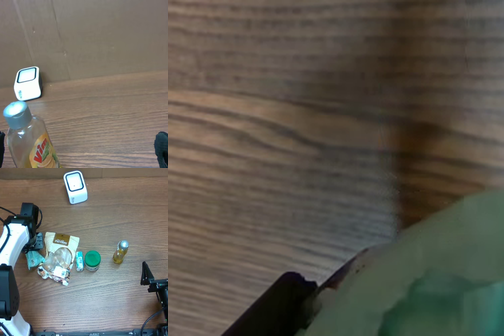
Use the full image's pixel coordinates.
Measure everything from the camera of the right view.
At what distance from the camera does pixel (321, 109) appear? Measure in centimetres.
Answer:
14.8 centimetres
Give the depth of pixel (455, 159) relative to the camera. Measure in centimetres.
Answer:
14.0 centimetres
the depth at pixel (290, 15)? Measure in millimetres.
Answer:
139 millimetres
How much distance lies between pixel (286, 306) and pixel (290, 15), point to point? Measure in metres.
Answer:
0.095 metres
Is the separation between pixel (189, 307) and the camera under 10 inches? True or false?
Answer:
true
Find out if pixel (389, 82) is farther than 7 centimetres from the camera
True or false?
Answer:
true
